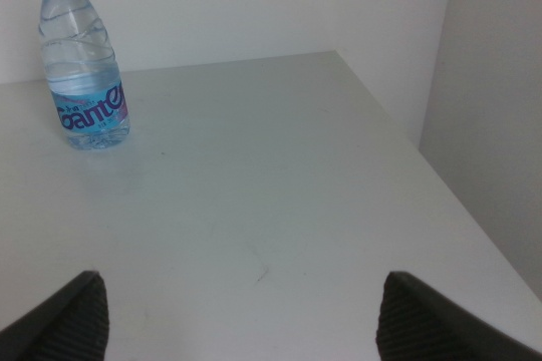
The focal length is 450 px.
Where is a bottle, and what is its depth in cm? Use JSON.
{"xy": [78, 58], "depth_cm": 40.8}
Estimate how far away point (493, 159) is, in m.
0.574
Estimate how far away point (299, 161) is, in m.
0.422
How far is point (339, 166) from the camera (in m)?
0.411
